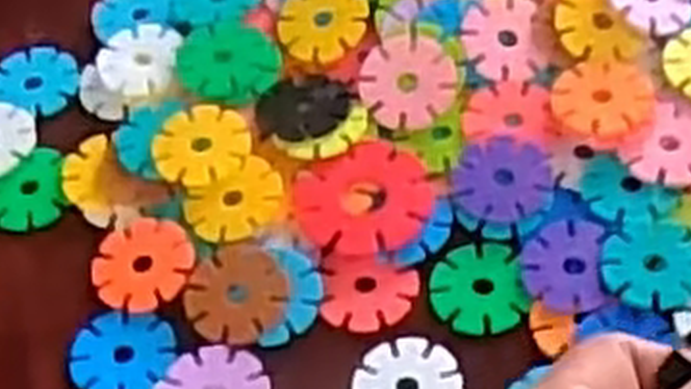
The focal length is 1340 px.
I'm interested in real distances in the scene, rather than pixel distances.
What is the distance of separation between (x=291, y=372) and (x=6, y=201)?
11.8 cm

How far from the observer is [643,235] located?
403 millimetres

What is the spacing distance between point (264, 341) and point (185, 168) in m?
0.067

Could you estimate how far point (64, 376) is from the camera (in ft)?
1.323

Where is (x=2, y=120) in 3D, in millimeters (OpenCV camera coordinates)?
(-117, -25, 465)

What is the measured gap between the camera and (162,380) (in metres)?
0.396

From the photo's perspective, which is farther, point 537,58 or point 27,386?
point 537,58

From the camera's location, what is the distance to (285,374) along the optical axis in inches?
15.53

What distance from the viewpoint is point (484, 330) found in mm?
397

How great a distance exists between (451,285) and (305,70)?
96 mm

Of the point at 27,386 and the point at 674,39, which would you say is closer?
the point at 27,386

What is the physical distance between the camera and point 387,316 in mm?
403

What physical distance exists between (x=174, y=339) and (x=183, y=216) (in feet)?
0.138

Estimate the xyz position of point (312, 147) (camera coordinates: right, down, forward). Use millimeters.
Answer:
(-10, -15, 432)

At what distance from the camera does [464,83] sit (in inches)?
17.40

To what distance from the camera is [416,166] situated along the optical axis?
427 millimetres

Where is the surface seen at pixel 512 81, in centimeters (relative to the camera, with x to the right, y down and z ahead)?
(5.5, -3.7, 44.4)

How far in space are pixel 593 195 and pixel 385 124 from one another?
72 millimetres

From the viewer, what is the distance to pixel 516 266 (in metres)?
0.406

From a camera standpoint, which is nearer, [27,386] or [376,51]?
[27,386]

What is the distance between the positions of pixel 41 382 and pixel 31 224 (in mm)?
60
